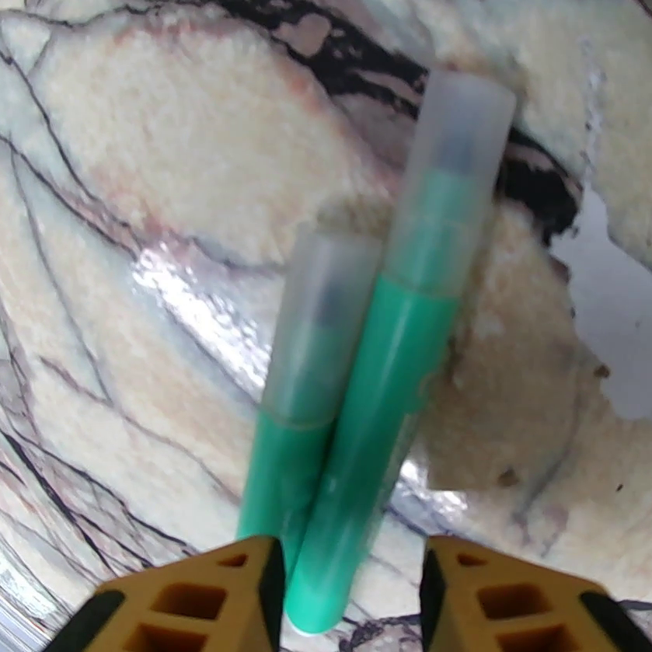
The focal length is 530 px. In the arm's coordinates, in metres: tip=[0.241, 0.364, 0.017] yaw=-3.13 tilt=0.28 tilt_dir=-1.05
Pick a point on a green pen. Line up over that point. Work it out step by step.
Green pen: at (468, 112)
Going straight down, the gripper lands at: (368, 506)
Error right in the image ~ 0.016 m
Error up in the image ~ 0.073 m
Image right, in the arm's axes = (cos(yaw), sin(yaw)) = (cos(-3.13), sin(-3.13)) = (-1.000, -0.012)
Image up, in the arm's axes = (-sin(yaw), cos(yaw)) = (0.012, -1.000)
Move = error right * image right + error up * image up = 0.016 * (-1.000, -0.012) + 0.073 * (0.012, -1.000) = (-0.015, -0.073) m
Goal = tip + move = (0.241, 0.364) + (-0.015, -0.073) = (0.226, 0.291) m
Length of the move = sqrt((-0.015)**2 + (-0.073)**2) = 0.075 m
Lined up already (within 0.02 m)? 0.075 >= 0.02, so no
